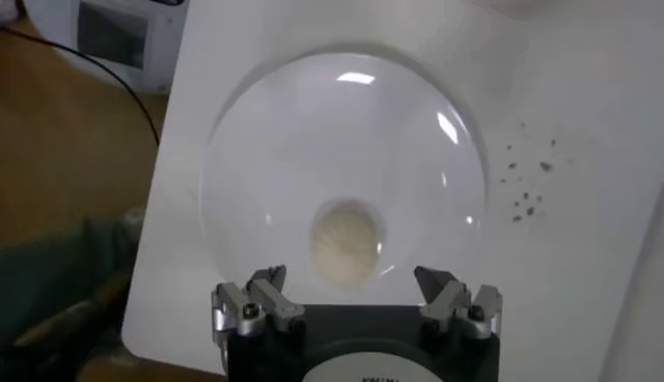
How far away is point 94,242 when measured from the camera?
949 millimetres

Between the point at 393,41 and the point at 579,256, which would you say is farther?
the point at 579,256

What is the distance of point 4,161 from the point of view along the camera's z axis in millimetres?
1099

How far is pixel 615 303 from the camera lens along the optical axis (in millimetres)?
427

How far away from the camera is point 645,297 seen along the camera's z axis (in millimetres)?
416

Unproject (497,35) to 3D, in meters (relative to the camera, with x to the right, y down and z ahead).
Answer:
(0.185, -0.179, 0.386)

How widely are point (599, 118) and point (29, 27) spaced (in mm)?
1497

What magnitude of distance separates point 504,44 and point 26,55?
137.3cm

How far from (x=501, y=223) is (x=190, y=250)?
372 mm

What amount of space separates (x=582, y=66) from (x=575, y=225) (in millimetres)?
189

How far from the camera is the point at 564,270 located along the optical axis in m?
0.420

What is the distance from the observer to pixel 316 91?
36.7 centimetres

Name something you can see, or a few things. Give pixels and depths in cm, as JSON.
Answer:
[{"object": "plate", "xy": [281, 135], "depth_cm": 37.7}]

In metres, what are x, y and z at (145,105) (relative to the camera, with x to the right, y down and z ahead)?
(-0.572, -0.262, 1.014)

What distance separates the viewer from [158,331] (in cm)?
40.3

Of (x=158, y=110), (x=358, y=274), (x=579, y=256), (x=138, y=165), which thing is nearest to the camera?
(x=358, y=274)

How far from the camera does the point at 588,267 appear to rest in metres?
0.421

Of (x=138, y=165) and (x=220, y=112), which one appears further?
(x=138, y=165)
